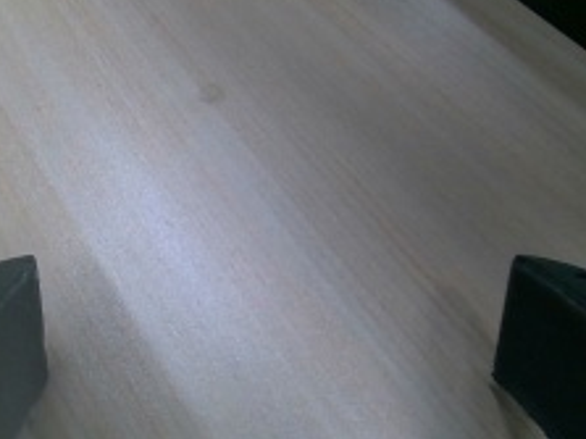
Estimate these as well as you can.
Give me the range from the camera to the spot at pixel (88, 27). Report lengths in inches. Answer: about 5.7 in
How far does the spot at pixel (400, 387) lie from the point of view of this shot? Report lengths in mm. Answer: about 103 mm
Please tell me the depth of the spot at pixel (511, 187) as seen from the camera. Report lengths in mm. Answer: about 129 mm
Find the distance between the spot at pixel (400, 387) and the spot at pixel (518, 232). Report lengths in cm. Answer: about 4.3 cm
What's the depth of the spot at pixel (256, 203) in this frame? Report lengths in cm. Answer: about 12.1 cm
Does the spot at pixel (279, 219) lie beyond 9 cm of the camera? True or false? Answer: true
